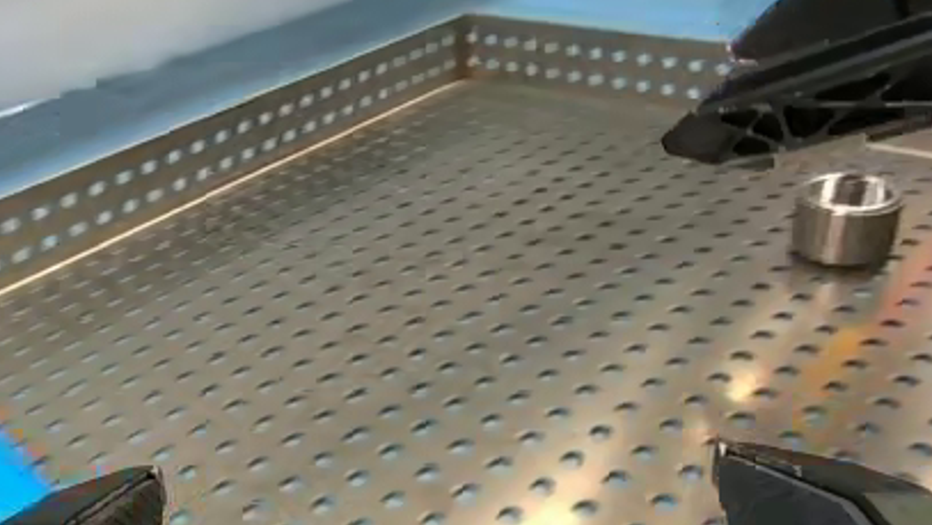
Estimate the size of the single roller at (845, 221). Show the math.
True size ≈ 3.8 cm
Endpoints: (838, 269), (852, 174)
Size in the image = √((852 - 838)² + (269 - 174)²) = 96 px
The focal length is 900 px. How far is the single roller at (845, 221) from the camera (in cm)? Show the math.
Distance = focal length × true size / size in the image = 900 × 3.8 / 96 = 35.6 cm
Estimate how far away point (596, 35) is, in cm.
51.3
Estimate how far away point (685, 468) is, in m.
0.266
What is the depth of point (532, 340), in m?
0.330
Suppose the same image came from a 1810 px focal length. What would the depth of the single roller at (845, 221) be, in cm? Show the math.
Distance = focal length × true size / size in the image = 1810 × 3.8 / 96 = 71.6 cm
